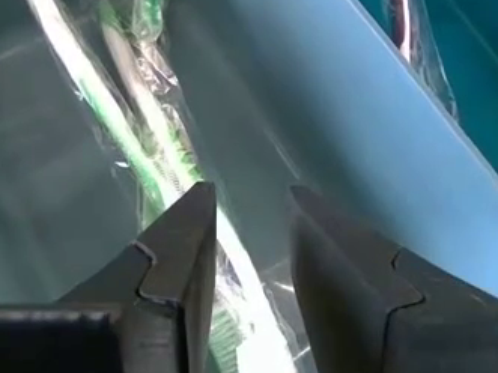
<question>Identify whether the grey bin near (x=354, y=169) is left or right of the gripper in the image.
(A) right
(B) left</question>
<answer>A</answer>
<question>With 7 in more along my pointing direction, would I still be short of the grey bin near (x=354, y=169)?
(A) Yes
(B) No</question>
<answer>B</answer>
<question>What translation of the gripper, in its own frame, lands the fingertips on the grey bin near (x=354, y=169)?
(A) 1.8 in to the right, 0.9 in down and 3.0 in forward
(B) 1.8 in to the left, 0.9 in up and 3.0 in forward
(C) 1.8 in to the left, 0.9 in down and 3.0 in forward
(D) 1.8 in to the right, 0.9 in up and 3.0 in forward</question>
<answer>A</answer>
